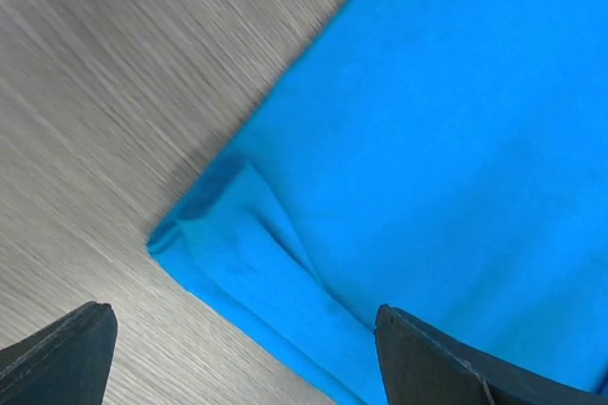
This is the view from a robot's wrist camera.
Robot, how far forward along the approach axis is the blue cloth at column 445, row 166 from your fingertips, in millimetres? Number only. -> 146
How far is the blue cloth laterally from where the fingertips are, in millimetres? -> right by 119
